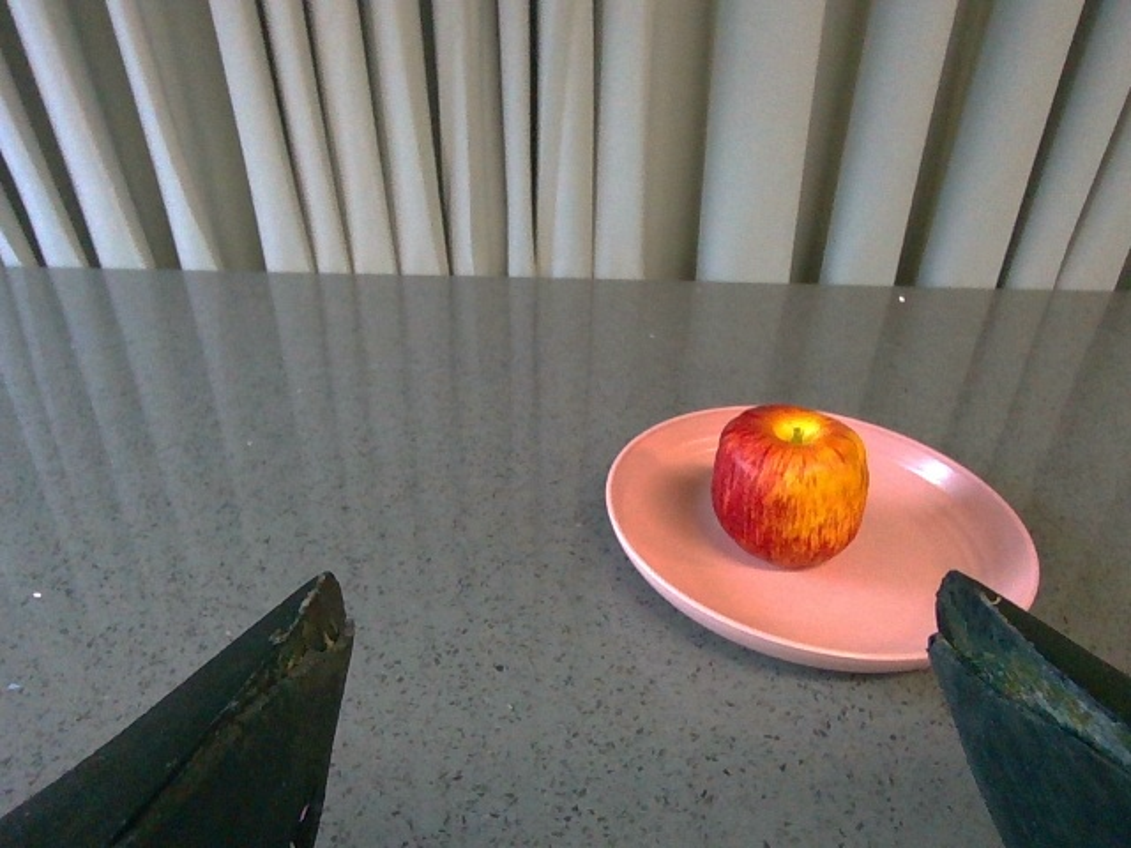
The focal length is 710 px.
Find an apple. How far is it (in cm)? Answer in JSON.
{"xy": [789, 486], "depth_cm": 29.6}
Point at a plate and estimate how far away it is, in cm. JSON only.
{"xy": [903, 583], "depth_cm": 32.4}
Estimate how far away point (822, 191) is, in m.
0.708
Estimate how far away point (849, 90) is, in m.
0.656
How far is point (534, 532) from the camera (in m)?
0.359
